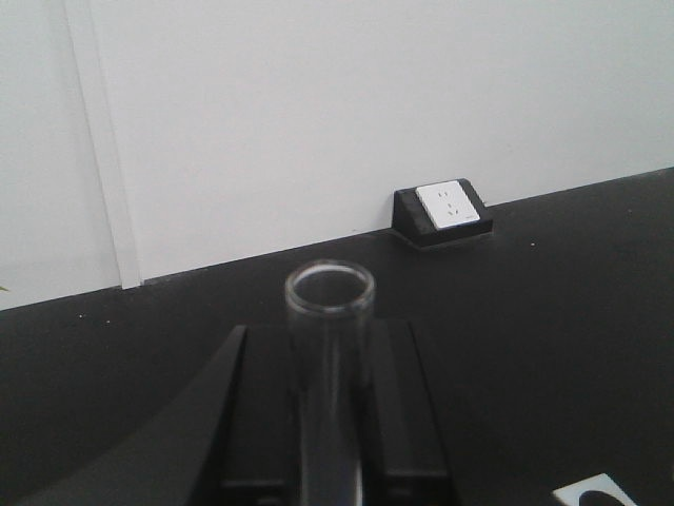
Of pixel x=415, y=385 and pixel x=50, y=132, nearest the camera position is pixel x=415, y=385.
The distance between the lens and pixel x=569, y=439 is 49 cm.
Seen from the camera, pixel x=453, y=100 lies at a depth of 86 cm.
